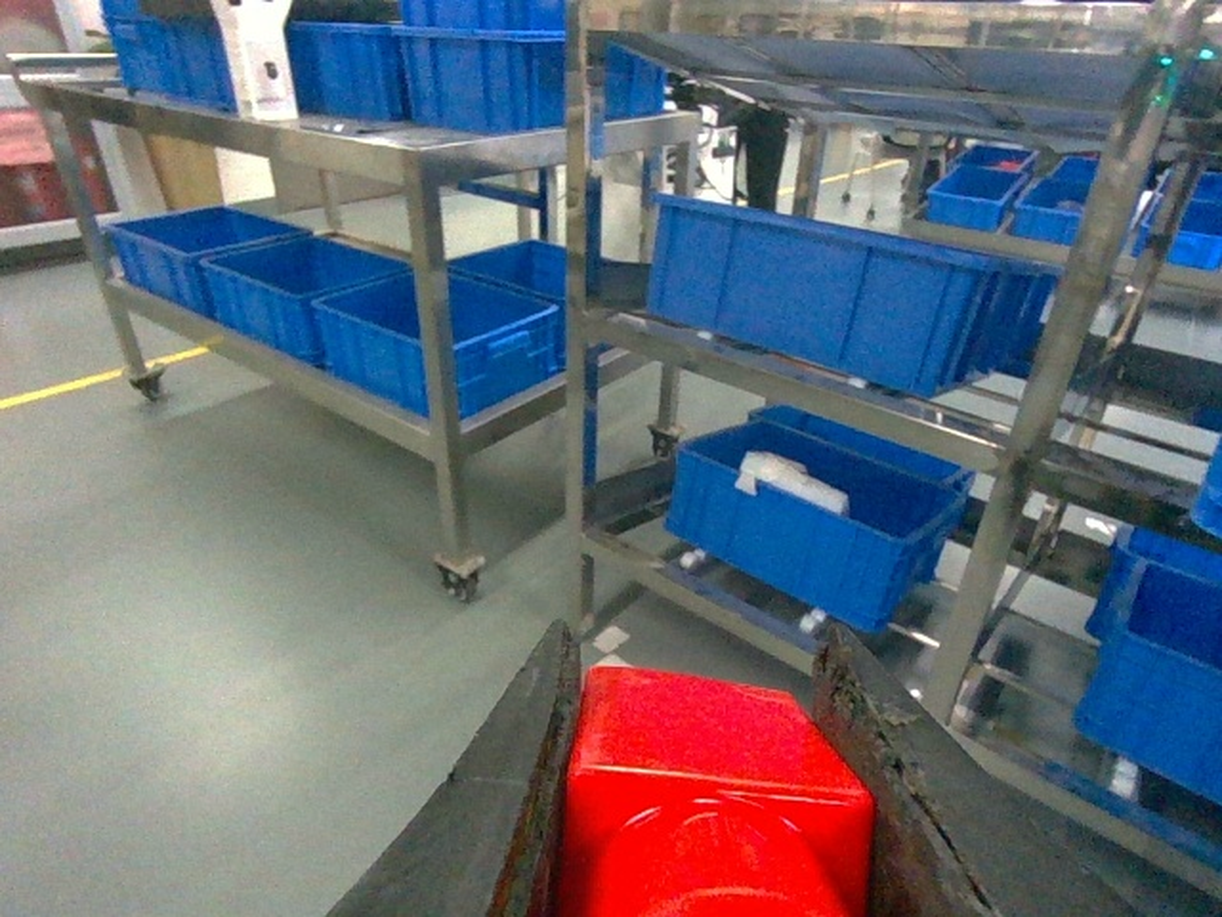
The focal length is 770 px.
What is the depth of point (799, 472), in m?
1.233
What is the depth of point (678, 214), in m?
1.096
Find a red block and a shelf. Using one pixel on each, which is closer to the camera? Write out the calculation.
Red block: pixel (718, 795), depth ≈ 7.8 cm
Shelf: pixel (1070, 325), depth ≈ 76.7 cm
Depths: 7.8 < 76.7
Closer: red block
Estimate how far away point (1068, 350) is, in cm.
77.6
